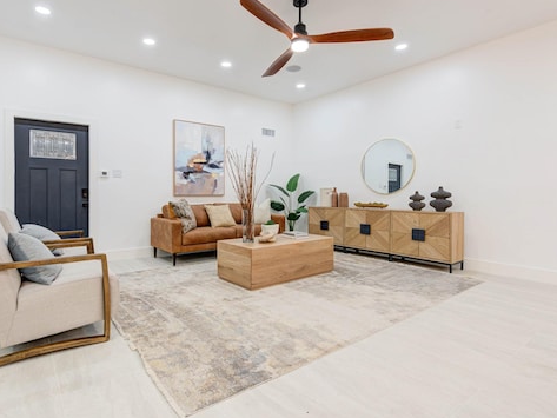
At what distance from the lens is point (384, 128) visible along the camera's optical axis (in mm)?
5514

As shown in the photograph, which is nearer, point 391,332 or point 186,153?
point 391,332

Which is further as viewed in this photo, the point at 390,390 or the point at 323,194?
the point at 323,194

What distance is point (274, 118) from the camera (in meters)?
6.72

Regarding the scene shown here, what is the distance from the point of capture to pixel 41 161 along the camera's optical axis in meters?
3.88

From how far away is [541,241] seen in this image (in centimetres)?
415

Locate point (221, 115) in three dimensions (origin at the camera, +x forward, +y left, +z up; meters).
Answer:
(5.75, 1.12, 1.81)

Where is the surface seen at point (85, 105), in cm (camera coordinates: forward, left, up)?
(416, 288, 154)

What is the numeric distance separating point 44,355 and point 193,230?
9.26ft

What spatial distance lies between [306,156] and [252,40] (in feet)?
10.5

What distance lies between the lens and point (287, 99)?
22.0 feet

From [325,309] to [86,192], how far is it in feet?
12.3

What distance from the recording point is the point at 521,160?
13.9 ft

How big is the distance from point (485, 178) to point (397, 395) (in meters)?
3.82

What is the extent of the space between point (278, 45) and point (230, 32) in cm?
72

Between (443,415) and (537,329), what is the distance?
1.62 metres

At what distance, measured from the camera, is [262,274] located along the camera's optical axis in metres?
3.32

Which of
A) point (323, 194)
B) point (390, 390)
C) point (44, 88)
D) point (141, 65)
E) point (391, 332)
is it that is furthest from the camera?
point (323, 194)

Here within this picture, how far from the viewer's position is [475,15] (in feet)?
12.1

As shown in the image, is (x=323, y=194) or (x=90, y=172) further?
(x=323, y=194)

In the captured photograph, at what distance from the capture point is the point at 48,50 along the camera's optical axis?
3.82 metres

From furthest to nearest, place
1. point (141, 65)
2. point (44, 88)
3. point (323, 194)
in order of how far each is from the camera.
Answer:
point (323, 194) → point (141, 65) → point (44, 88)

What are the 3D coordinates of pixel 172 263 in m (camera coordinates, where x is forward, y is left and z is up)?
(4.39, 1.58, -0.79)
